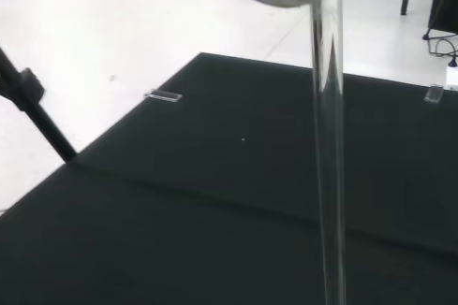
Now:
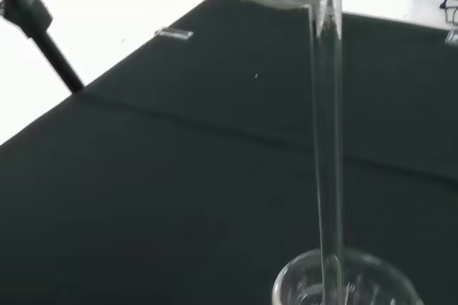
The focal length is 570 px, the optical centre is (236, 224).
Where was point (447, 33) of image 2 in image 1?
[427, 89]
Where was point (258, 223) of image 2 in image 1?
[246, 298]
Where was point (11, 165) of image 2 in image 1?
[5, 241]
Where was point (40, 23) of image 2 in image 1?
[32, 97]
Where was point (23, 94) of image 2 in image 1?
[15, 132]
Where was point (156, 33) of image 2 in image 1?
[146, 95]
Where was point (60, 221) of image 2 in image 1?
[53, 300]
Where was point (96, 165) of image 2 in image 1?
[88, 239]
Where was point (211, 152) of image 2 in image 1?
[199, 222]
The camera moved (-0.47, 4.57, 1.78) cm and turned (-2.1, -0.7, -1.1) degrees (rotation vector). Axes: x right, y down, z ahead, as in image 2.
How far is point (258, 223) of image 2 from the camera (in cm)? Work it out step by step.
Same point in image 1: (246, 298)
Lens distortion: small
Corrected for the turn = (246, 298) rotated by (2.1, 0.7, 1.1) degrees = (252, 277)
Parallax in y = 277 - 223 = 54 px
Pixels from centre = 277 - 224 = 53 px
Depth = (focal length × move down - pixels from centre × move ahead) / parallax = (570 × 4.57 - 53 × 1.78) / 54 = (2604.9 - 94.34) / 54 = 2510.56 / 54 = 46.5 cm
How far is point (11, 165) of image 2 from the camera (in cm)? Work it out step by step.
Same point in image 1: (5, 241)
Lens distortion: small
Corrected for the turn = (5, 241) rotated by (2.1, 0.7, 1.1) degrees = (13, 216)
Parallax in y = 216 - 165 = 51 px
Pixels from centre = 216 - 224 = -8 px
Depth = (focal length × move down - pixels from centre × move ahead) / parallax = (570 × 4.57 - (-8) × 1.78) / 51 = (2604.9 - (-14.24)) / 51 = 2619.14 / 51 = 51.4 cm
